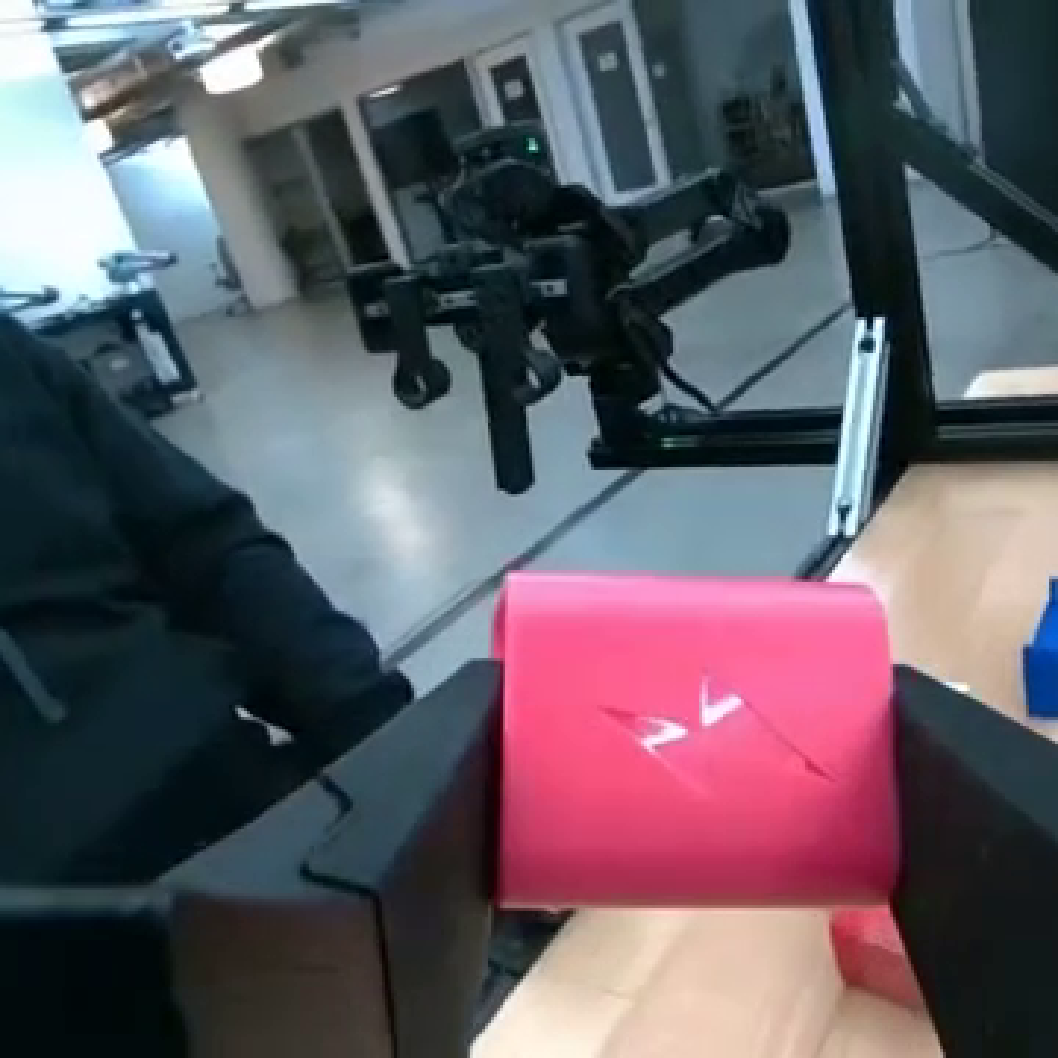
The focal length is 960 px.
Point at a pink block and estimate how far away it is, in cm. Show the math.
Pixel: (695, 689)
Edge pixels: (695, 581), (698, 904)
Span in the image = √((698 - 695)² + (904 - 581)²) = 323 px
True span ≈ 3.2 cm
Distance from the camera = focal length · true span / span in the image = 960 · 3.2 / 323 = 9.5 cm
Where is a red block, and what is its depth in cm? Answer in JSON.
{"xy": [865, 941], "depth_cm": 29.8}
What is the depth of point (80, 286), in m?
5.008
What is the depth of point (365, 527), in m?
3.442
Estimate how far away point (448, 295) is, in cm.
64.7
